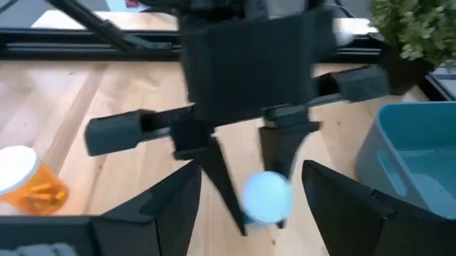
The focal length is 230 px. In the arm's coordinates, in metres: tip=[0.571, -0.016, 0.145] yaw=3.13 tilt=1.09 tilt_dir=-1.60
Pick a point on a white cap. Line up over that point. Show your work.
White cap: pixel (19, 161)
Where the gripper would land: (241, 214)
Offset right in the image ≈ -0.189 m
Offset up in the image ≈ 0.051 m
Image right, in the arm's axes = (cos(yaw), sin(yaw)) = (cos(3.13), sin(3.13)) = (-1.000, 0.012)
Image up, in the arm's axes = (-sin(yaw), cos(yaw)) = (-0.012, -1.000)
Move = offset right × image right + offset up × image up = -0.189 × (-1.000, 0.012) + 0.051 × (-0.012, -1.000) = (0.188, -0.053) m
Goal = tip + move = (0.571, -0.016) + (0.188, -0.053) = (0.759, -0.069) m
Length of the move = √(0.188² + (-0.053)²) = 0.195 m
Lined up already (within 0.02 m)? 0.195 ≥ 0.02, so no
